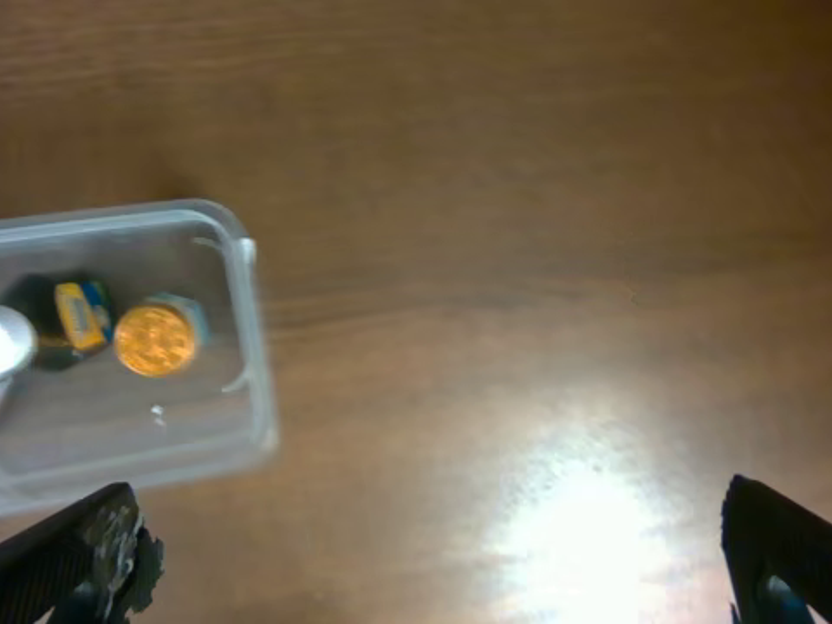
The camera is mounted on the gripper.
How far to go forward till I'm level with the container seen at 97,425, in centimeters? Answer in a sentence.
Looking down the gripper's axis, the fingertips are behind the container seen at 97,425 by 22.2 cm.
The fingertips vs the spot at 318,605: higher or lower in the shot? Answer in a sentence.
The fingertips are higher in the shot.
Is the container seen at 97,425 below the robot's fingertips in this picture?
No.
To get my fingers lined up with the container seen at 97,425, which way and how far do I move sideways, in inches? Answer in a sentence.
The side-to-side move that centers the gripper on the container seen at 97,425 is 8.0 in to the left.
